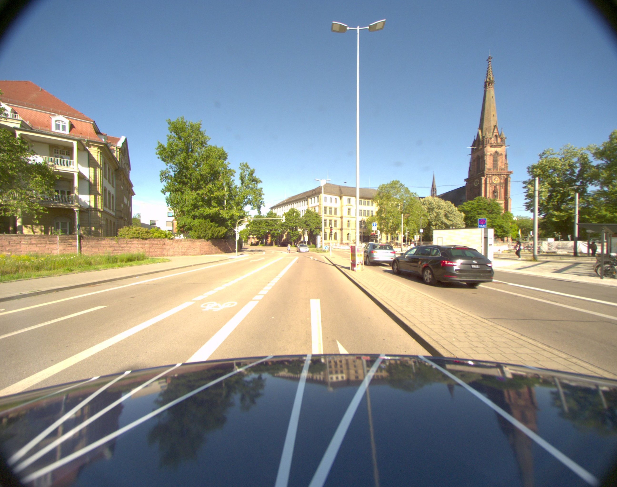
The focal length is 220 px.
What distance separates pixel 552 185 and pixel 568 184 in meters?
5.49

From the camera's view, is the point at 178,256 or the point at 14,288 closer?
the point at 14,288

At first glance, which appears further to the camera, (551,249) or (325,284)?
(551,249)

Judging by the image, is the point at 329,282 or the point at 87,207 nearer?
the point at 329,282

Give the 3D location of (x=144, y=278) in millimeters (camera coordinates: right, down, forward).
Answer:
(-8935, 1772, 11718)

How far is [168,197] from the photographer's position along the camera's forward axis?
3430 centimetres

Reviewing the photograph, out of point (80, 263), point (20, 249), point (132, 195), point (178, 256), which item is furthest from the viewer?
point (132, 195)

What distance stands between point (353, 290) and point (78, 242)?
85.1 feet

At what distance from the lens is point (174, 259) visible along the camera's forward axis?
2346cm

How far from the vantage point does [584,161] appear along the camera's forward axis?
39773mm

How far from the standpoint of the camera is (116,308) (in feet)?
19.9

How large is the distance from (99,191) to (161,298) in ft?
113

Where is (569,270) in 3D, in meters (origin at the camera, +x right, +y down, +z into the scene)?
(16.41, 1.51, 13.65)

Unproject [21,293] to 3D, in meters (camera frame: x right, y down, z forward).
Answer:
(-10.26, 1.68, 7.72)

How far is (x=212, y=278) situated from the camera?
11.1 m

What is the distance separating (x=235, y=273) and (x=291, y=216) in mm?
67850

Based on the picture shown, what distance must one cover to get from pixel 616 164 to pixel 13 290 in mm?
66774

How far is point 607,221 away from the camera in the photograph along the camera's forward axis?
3675 cm

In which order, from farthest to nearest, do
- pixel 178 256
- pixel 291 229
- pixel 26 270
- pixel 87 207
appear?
pixel 291 229, pixel 87 207, pixel 178 256, pixel 26 270

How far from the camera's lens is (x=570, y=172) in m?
43.6

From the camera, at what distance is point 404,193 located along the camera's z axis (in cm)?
6394

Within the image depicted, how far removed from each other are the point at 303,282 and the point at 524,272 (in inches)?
509

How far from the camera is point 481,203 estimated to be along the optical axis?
7729cm
